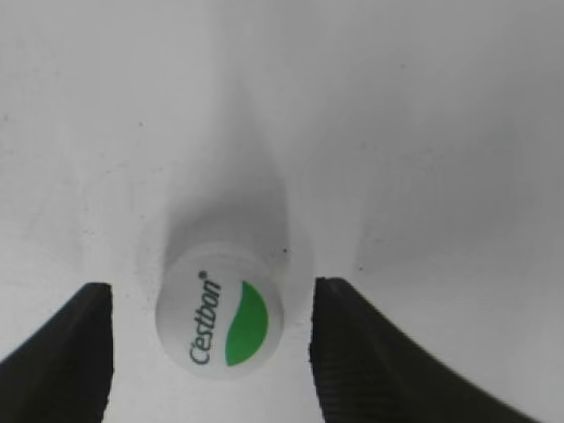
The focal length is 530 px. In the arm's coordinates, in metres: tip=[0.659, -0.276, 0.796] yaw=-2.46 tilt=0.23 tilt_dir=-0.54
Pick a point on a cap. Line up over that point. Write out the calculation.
Cap: at (221, 306)
Going straight down, the gripper lands at: (214, 319)
Offset right in the image: about 0.002 m
Offset up in the image: about 0.004 m
Image right, in the arm's axes = (cos(yaw), sin(yaw)) = (cos(-2.46), sin(-2.46)) = (-0.777, -0.630)
Image up, in the arm's axes = (-sin(yaw), cos(yaw)) = (0.630, -0.777)
Move = offset right * image right + offset up * image up = 0.002 * (-0.777, -0.630) + 0.004 * (0.630, -0.777) = (0.001, -0.004) m
Goal = tip + move = (0.659, -0.276) + (0.001, -0.004) = (0.660, -0.280) m
Length of the move = sqrt(0.001^2 + (-0.004)^2) = 0.004 m
Lined up before the move (within 0.02 m)? 0.004 < 0.02, so yes
